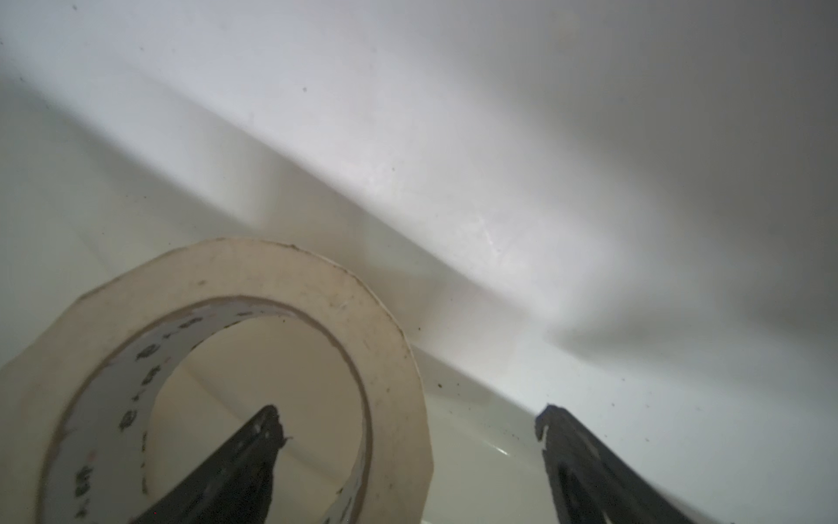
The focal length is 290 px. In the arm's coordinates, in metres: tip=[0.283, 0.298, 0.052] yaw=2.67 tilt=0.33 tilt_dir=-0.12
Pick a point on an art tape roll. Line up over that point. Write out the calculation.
Art tape roll: pixel (80, 386)
Spot straight below the gripper: (416, 428)
Error right in the image: about -0.078 m
Error up in the image: about 0.030 m
Image right, in the arm's axes = (cos(yaw), sin(yaw)) = (cos(2.67), sin(2.67)) = (-0.891, 0.454)
Image up, in the arm's axes = (-sin(yaw), cos(yaw)) = (-0.454, -0.891)
Move = error right * image right + error up * image up = -0.078 * (-0.891, 0.454) + 0.030 * (-0.454, -0.891) = (0.056, -0.062) m
Target = tip + move = (0.283, 0.298) + (0.056, -0.062) = (0.339, 0.236) m
Distance to move = sqrt(0.056^2 + (-0.062)^2) = 0.084 m
Lined up before the move (within 0.02 m)? 0.084 >= 0.02, so no
